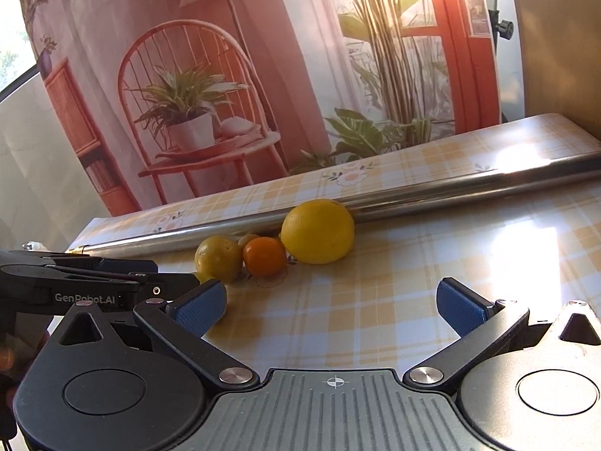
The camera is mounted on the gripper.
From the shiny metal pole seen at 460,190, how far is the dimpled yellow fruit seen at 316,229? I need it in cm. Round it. 13cm
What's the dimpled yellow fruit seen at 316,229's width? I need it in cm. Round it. 6cm
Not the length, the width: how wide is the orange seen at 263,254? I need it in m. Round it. 0.04m
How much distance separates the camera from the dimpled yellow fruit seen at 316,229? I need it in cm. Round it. 25cm
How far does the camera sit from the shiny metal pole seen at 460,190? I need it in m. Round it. 0.28m
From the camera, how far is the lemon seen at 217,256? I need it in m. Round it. 0.27m
